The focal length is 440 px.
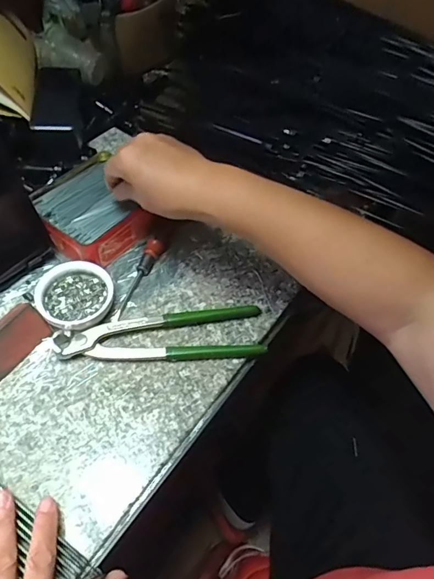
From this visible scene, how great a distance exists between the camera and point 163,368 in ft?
1.376

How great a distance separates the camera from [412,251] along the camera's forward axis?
34.3 centimetres

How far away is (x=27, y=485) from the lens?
1.151 feet

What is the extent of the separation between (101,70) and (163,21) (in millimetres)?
152

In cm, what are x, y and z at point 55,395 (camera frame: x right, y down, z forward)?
(-14.5, 9.6, 39.5)

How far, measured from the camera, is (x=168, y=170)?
0.371 m

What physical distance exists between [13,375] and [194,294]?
0.628ft

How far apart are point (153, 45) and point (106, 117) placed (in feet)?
0.660

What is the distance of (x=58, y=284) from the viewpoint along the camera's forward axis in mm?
453

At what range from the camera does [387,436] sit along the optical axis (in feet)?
1.660

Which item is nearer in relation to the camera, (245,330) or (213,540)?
(245,330)

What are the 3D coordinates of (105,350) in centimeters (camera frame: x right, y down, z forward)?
(-10.6, 5.8, 41.7)

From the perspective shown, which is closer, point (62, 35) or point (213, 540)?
point (62, 35)

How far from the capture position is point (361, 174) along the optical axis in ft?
1.888

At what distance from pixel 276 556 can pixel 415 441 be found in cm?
23.3

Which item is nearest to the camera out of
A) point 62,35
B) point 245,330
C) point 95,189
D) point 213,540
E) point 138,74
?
point 245,330

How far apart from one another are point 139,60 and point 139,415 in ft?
2.000

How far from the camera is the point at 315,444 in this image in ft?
1.947

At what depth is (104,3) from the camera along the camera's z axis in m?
0.629

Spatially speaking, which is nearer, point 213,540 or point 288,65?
point 288,65

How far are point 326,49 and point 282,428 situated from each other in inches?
20.86

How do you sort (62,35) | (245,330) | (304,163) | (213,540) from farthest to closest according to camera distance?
1. (213,540)
2. (62,35)
3. (304,163)
4. (245,330)

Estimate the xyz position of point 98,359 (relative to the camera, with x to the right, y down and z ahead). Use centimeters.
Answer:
(-11.2, 6.6, 41.5)
